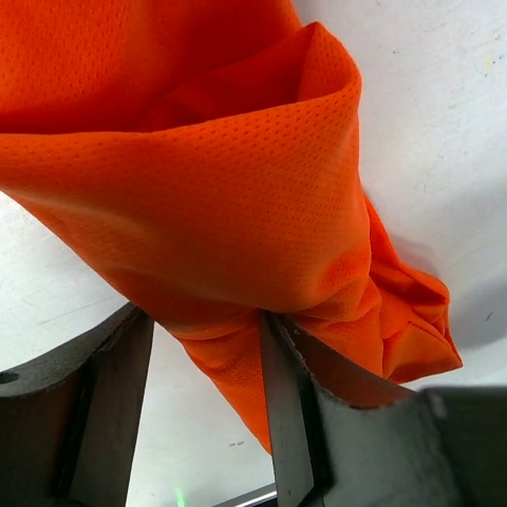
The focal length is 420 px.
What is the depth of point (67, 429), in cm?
6.9
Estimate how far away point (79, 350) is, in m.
0.092
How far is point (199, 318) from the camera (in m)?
0.124
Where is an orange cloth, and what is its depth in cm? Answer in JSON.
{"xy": [177, 134], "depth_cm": 7.7}
